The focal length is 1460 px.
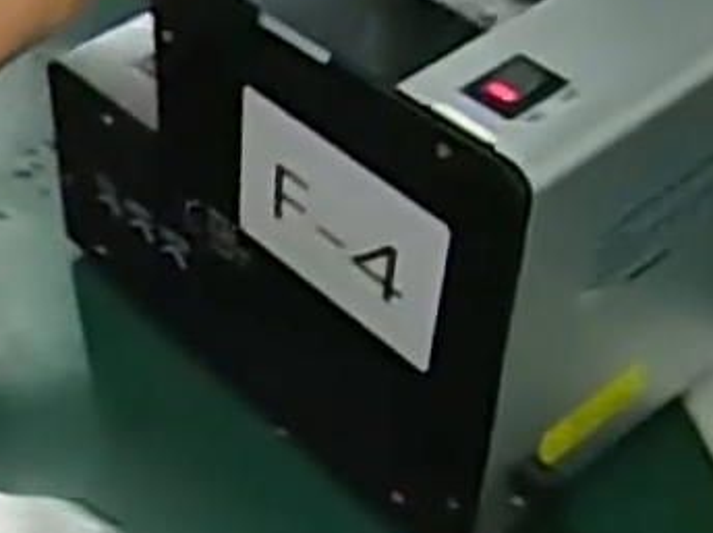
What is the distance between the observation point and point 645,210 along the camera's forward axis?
14.22 inches

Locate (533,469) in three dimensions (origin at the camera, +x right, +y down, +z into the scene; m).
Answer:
(0.047, 0.055, 0.401)

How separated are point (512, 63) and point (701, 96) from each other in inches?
1.83

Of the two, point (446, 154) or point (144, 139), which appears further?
point (144, 139)

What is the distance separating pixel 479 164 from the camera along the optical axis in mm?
320

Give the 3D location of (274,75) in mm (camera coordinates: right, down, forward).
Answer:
(-20, -47, 358)

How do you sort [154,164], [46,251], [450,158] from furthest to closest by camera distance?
[46,251]
[154,164]
[450,158]

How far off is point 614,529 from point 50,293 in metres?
0.20

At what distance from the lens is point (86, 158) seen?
0.46 metres

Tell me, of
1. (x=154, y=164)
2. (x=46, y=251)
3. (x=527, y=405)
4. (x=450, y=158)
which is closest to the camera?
(x=450, y=158)

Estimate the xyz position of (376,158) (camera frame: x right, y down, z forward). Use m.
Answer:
(0.004, -0.025, 0.342)

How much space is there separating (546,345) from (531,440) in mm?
37

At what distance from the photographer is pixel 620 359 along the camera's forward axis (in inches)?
16.20

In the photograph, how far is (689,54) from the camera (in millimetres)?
349

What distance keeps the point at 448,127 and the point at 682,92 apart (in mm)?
59

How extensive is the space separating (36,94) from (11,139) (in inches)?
0.78

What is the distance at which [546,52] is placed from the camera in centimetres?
34.0

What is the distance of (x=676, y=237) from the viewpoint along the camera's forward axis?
15.21 inches

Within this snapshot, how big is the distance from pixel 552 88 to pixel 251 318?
13.4cm

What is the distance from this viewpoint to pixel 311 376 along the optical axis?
42.3 centimetres

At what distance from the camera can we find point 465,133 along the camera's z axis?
0.32 m

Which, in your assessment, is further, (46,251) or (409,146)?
(46,251)
